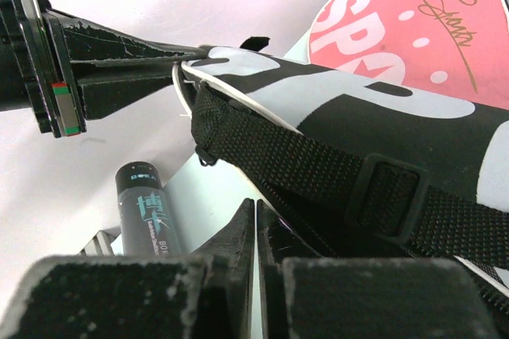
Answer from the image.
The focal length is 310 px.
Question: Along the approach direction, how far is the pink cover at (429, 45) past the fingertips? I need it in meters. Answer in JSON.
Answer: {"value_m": 0.245}

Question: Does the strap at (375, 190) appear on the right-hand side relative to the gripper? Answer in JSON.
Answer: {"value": true}

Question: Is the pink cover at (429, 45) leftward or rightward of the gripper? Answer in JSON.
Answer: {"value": "right"}

